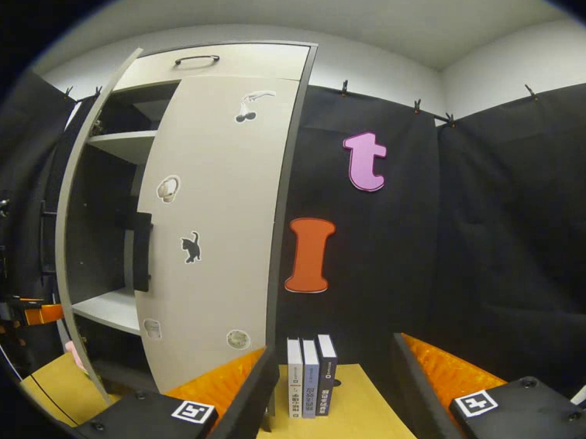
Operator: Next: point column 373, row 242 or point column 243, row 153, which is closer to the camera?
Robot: point column 243, row 153
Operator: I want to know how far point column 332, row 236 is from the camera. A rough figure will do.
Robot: 925 mm
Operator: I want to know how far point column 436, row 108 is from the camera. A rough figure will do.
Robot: 1424 mm
